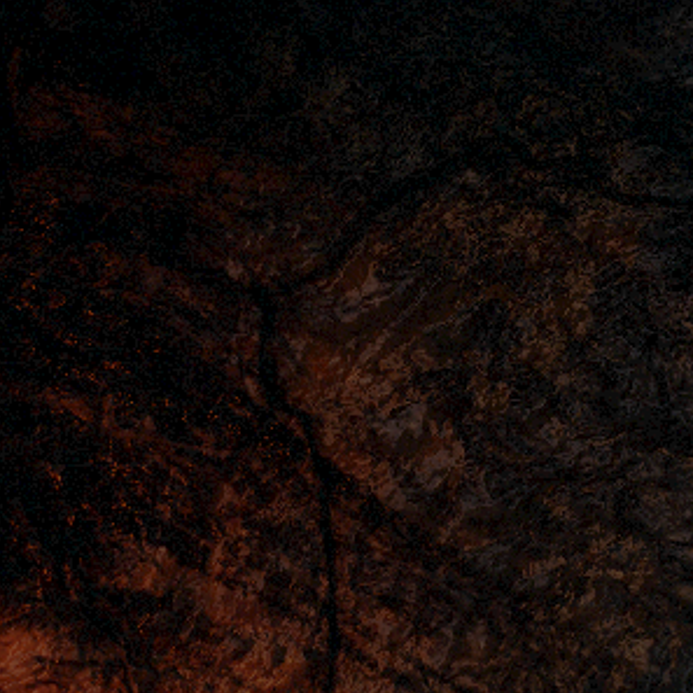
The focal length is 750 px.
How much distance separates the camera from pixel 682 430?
9.67 feet

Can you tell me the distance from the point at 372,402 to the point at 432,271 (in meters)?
0.63

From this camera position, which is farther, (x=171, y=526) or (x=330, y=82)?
(x=171, y=526)

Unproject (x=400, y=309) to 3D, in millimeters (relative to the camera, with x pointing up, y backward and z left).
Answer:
(166, -3170, -235)

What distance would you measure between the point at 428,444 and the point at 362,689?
1.12m

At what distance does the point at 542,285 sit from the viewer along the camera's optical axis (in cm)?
305

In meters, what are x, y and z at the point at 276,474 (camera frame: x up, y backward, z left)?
(-0.54, -3.50, 0.28)

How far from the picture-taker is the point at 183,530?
359 centimetres

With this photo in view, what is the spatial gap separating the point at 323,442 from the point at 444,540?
2.19 feet

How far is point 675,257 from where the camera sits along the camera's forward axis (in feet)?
9.29

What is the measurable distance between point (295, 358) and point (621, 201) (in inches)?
60.4

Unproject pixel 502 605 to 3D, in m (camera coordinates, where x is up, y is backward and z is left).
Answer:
(-1.10, -3.40, -0.70)

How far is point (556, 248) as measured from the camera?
3003mm

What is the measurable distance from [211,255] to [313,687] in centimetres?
192

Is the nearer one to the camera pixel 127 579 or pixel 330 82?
pixel 330 82

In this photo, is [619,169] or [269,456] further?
[269,456]

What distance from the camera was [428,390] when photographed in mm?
3244

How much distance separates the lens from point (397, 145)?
3.16 m

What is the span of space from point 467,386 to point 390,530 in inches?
28.1

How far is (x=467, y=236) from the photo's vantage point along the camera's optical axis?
10.1 ft

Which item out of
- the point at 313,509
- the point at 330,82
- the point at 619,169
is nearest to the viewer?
the point at 619,169

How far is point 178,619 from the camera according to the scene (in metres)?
3.58

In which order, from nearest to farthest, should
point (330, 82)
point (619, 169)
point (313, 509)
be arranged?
point (619, 169), point (330, 82), point (313, 509)
